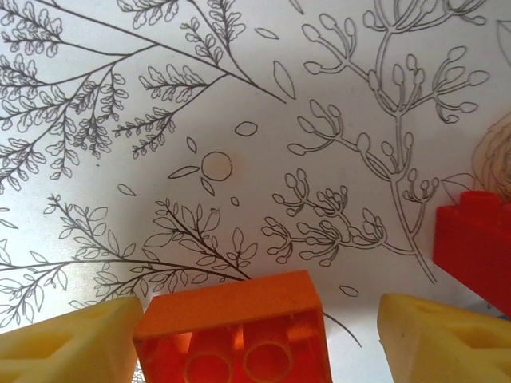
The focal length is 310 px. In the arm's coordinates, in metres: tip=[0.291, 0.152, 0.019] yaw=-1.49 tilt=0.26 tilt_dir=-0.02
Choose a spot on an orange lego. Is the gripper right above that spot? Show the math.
Orange lego: at (233, 331)
Where the gripper would land: (261, 310)
Gap right in the picture ≈ -0.008 m
Gap up in the picture ≈ 0.000 m
Picture right, in the arm's axes = (cos(yaw), sin(yaw)) = (cos(-1.49), sin(-1.49)) = (0.081, -0.997)
Picture up, in the arm's axes = (-sin(yaw), cos(yaw)) = (0.997, 0.081)
Move = gap right × picture right + gap up × picture up = -0.008 × (0.081, -0.997) + 0.000 × (0.997, 0.081) = (-0.001, 0.008) m
Target = tip + move = (0.291, 0.152) + (-0.001, 0.008) = (0.290, 0.160) m
Length of the move = √((-0.001)² + 0.008²) = 0.008 m
Lined up (within 0.02 m)? 0.008 < 0.02, so yes
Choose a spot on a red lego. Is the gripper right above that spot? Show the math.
Red lego: at (475, 247)
Where the gripper would land: (261, 310)
Gap right in the picture ≈ 0.059 m
Gap up in the picture ≈ 0.020 m
Picture right, in the arm's axes = (cos(yaw), sin(yaw)) = (cos(-1.49), sin(-1.49)) = (0.081, -0.997)
Picture up, in the arm's axes = (-sin(yaw), cos(yaw)) = (0.997, 0.081)
Move = gap right × picture right + gap up × picture up = 0.059 × (0.081, -0.997) + 0.020 × (0.997, 0.081) = (0.025, -0.057) m
Target = tip + move = (0.291, 0.152) + (0.025, -0.057) = (0.316, 0.095) m
Length of the move = √(0.025² + (-0.057)²) = 0.062 m
Lined up (within 0.02 m)? 0.062 ≥ 0.02, so no
